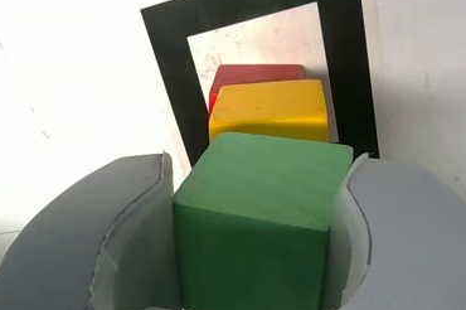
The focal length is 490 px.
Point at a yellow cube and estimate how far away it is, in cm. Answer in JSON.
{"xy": [289, 109], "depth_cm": 17.1}
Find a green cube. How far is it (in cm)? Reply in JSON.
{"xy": [268, 260], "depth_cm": 11.3}
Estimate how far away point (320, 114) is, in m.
0.17
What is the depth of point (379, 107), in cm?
23.7
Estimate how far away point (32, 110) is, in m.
0.28
